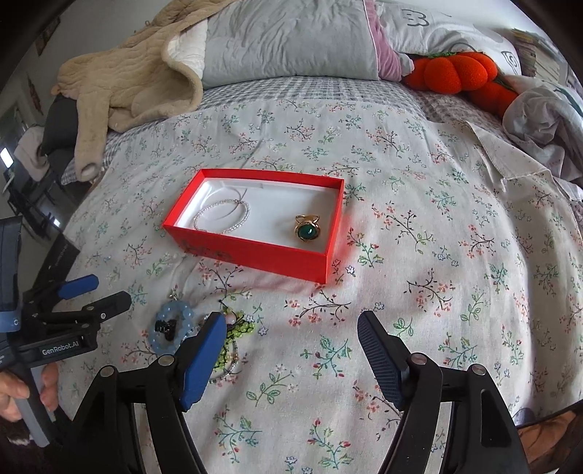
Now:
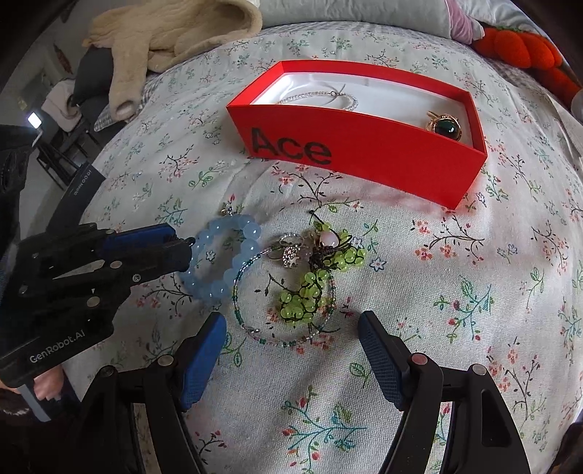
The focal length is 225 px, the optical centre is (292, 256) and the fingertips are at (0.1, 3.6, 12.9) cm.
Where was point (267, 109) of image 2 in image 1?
[186, 231]
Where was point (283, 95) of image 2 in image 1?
[202, 204]
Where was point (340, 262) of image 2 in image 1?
[236, 333]
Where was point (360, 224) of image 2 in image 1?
[250, 306]
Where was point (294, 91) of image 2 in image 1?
[211, 198]
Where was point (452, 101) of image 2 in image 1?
[330, 190]
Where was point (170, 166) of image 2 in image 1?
[131, 254]
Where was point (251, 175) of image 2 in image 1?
[186, 270]
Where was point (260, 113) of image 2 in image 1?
[184, 232]
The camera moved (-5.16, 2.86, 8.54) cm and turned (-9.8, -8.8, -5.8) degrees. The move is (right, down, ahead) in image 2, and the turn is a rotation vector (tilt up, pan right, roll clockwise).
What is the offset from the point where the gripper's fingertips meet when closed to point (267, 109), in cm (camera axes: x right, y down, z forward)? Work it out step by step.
Same point in image 1: (186, 231)
Lens distortion: too large to triangulate
Depth by eye ~ 12.7 cm
Right of the camera ~ -1.7 cm
Down from the camera ~ -9.9 cm
From the fingertips = (right, down, depth) - fingertips = (-1.7, -9.9, 12.7) - (0.1, 3.6, 12.9) = (-1.8, -13.5, -0.2) cm
Between the fingers? no
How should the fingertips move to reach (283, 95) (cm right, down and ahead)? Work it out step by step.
Same point in image 1: (202, 204)
Lens distortion: too large to triangulate
Depth by eye ~ 16.1 cm
Right of the camera ~ -0.8 cm
Down from the camera ~ -14.2 cm
From the fingertips = (right, down, depth) - fingertips = (-0.8, -14.2, 16.1) - (0.1, 3.6, 12.9) = (-0.9, -17.8, 3.2) cm
Between the fingers? no
